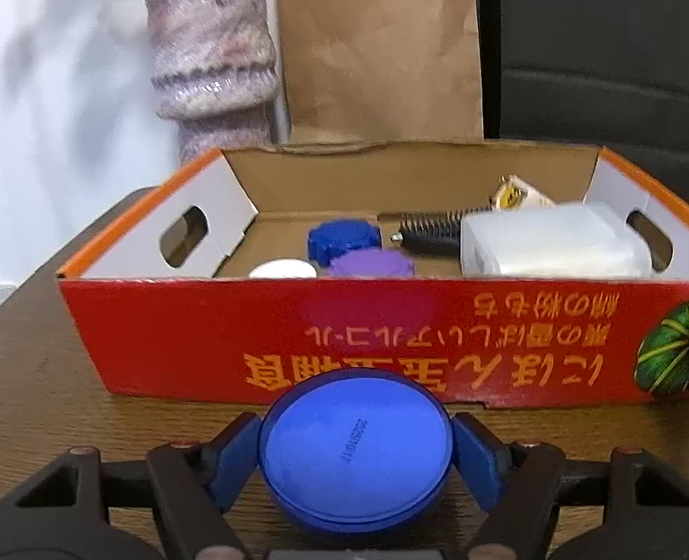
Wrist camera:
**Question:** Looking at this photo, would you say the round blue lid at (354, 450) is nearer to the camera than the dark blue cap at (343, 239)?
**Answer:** Yes.

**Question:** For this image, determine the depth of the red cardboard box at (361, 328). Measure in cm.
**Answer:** 18 centimeters.

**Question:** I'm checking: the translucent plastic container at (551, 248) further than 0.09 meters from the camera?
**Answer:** Yes.

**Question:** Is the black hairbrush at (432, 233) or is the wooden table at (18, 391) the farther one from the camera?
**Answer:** The black hairbrush.

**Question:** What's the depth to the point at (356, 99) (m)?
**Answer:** 0.45 meters.

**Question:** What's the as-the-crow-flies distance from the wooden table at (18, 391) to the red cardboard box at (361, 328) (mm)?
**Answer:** 214 millimeters.

